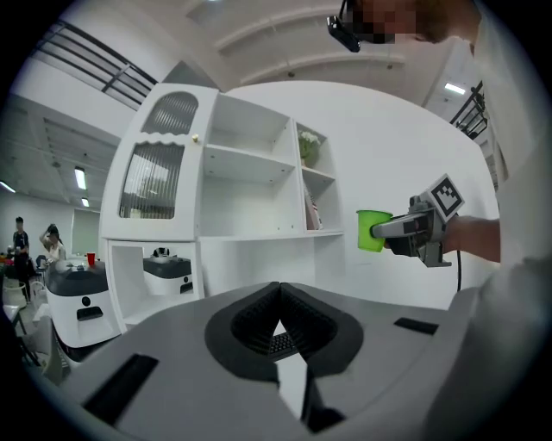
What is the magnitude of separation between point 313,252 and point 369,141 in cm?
88.2

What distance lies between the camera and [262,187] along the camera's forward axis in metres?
0.744

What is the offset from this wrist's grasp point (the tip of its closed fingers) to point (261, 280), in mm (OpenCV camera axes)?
(-138, 471, 925)

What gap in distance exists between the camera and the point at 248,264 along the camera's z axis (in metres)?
1.096

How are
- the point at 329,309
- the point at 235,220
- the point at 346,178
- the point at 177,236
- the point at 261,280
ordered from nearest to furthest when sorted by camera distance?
the point at 329,309, the point at 177,236, the point at 235,220, the point at 346,178, the point at 261,280

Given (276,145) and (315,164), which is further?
(315,164)

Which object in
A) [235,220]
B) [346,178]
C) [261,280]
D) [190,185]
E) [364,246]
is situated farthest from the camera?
[261,280]

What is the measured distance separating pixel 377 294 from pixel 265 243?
0.898 metres

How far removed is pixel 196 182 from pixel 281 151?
51.4cm

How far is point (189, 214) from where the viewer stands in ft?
1.092

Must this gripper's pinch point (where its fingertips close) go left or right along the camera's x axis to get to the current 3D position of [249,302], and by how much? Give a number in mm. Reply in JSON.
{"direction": "left", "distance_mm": 25}

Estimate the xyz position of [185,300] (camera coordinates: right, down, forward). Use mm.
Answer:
(-382, 339, 421)

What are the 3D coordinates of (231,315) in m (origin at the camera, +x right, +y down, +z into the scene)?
(-0.024, 0.051, 0.057)

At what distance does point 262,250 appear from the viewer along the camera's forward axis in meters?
1.057

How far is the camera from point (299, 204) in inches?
21.81

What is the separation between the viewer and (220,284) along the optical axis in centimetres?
120.2

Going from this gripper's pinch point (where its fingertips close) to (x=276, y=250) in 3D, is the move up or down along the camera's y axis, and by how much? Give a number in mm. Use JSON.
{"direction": "down", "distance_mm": 197}

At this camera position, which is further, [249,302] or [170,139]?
[170,139]

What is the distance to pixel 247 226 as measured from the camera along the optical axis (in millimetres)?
677

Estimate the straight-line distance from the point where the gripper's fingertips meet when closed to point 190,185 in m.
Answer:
0.385

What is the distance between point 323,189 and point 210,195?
653 mm

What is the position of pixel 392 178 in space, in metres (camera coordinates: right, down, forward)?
(0.730, -0.253, 0.644)

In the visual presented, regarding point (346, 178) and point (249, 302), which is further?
point (346, 178)

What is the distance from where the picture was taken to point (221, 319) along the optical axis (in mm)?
54

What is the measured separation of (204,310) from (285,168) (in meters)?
0.605

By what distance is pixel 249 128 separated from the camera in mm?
674

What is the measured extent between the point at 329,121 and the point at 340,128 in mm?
129
